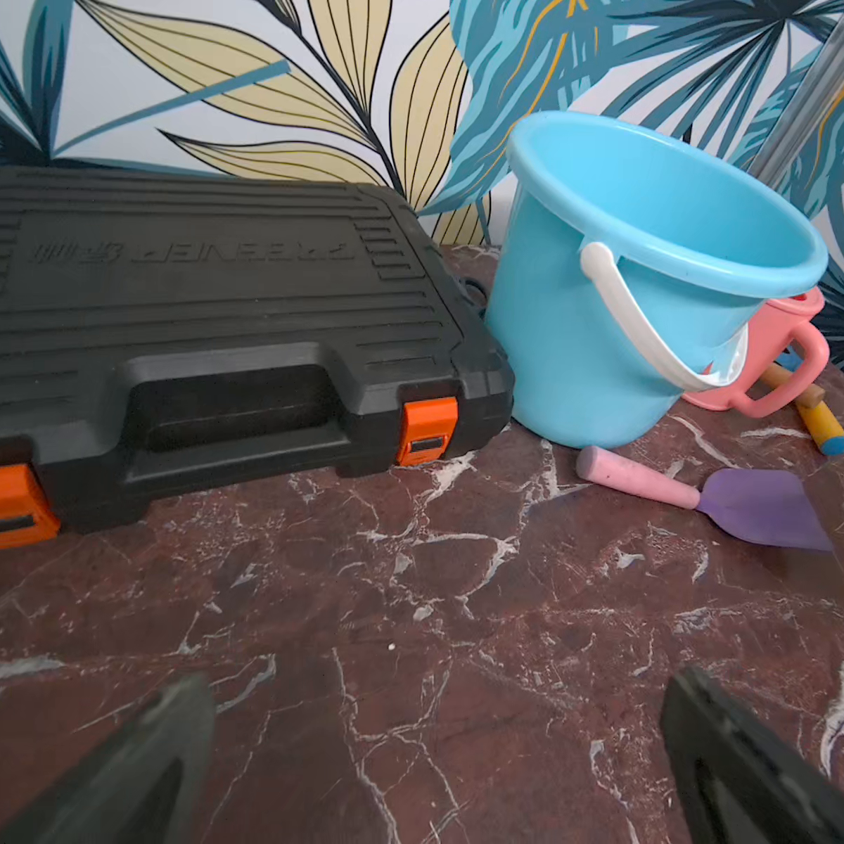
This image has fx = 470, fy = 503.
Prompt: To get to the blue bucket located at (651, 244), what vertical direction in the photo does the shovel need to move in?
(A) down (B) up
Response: B

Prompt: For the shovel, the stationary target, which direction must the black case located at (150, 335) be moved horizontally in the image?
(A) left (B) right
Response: B

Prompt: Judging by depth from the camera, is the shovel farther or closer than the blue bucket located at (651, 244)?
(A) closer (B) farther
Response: B

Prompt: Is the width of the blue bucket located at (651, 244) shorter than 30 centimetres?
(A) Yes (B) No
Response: A

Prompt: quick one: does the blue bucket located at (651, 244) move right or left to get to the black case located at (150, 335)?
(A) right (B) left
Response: B

